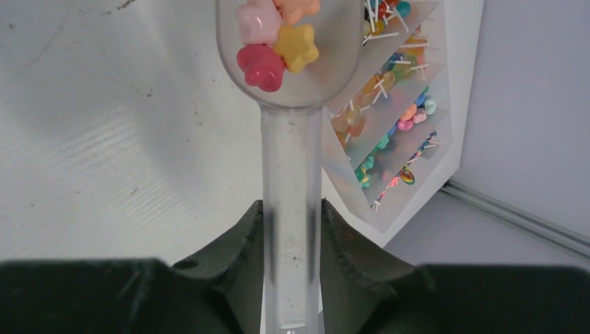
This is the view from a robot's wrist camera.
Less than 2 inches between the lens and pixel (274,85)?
Nope.
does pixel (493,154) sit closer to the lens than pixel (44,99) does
Nope.
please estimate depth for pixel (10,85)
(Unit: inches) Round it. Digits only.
6
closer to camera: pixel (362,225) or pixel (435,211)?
pixel (362,225)
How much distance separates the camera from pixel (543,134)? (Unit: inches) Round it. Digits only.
19
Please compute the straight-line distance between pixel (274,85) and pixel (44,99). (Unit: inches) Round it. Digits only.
6
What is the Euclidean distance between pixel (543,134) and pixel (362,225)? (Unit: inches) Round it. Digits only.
13
